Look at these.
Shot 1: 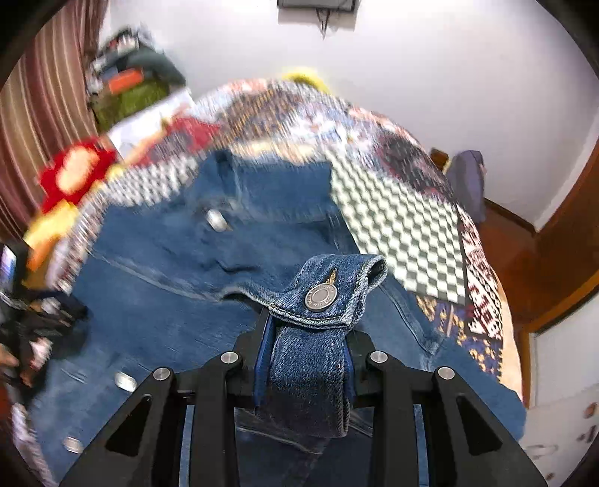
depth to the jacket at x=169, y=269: 0.221 meters
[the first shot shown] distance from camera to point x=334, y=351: 0.084 meters
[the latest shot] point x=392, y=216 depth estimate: 0.315 meters
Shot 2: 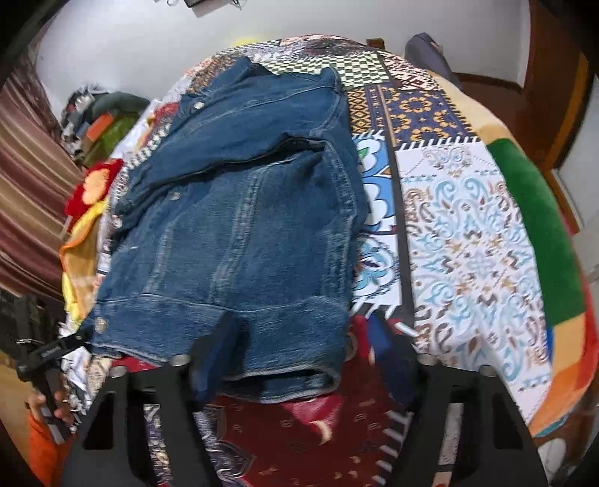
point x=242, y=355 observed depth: 0.101 meters
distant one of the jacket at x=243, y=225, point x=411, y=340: the jacket at x=243, y=225
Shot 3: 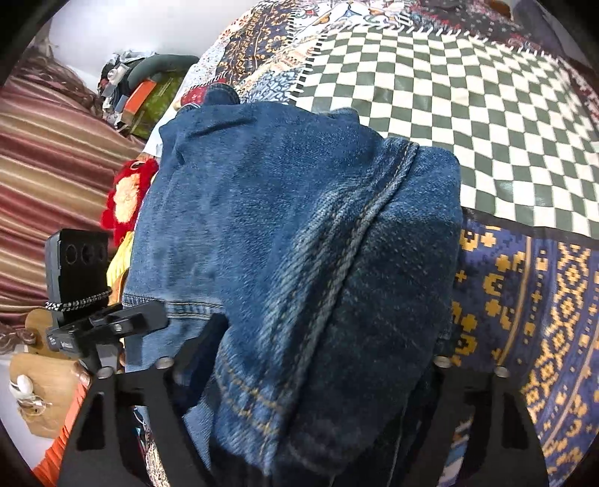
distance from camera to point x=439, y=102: 0.115 meters
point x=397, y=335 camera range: 0.070 meters
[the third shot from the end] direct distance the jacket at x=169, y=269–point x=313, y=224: 0.166 meters
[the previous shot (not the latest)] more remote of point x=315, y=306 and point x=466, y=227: point x=466, y=227
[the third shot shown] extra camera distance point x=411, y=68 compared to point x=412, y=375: 0.054 meters
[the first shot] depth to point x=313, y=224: 0.244 meters
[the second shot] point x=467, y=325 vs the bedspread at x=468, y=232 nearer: point x=467, y=325
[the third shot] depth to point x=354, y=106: 0.139 meters
